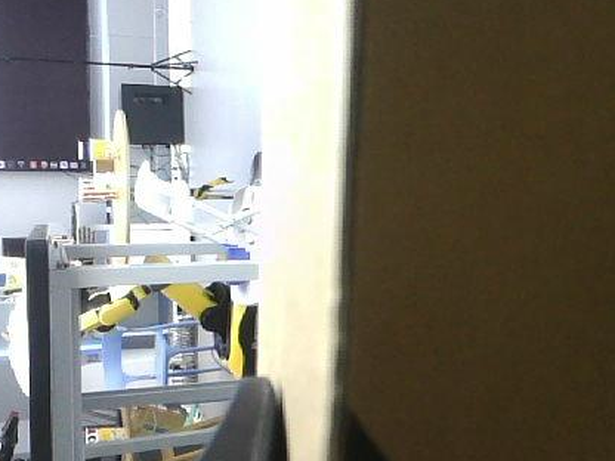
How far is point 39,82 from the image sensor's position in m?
4.950

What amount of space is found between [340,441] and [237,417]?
1.5 cm

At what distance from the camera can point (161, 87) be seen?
5.001 meters

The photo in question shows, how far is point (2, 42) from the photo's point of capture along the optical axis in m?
4.870

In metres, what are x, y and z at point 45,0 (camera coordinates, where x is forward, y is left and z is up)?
(4.908, 1.767, 1.550)

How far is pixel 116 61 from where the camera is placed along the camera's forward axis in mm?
5071

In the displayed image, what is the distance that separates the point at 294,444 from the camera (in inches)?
3.99

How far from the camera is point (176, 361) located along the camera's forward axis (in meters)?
4.446

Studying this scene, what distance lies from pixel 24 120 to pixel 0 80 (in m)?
0.298

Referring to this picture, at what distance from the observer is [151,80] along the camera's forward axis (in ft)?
16.865

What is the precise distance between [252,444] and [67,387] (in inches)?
70.30

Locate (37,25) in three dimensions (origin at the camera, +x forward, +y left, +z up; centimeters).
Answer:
(491.4, 182.1, 138.4)

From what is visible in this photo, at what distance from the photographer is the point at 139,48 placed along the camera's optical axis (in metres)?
5.108

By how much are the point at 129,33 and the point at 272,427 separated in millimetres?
5319

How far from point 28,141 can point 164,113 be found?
0.948 metres

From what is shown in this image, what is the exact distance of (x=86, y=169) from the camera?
5080 mm

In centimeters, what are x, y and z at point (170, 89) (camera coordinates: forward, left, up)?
(501.6, 94.2, 97.4)
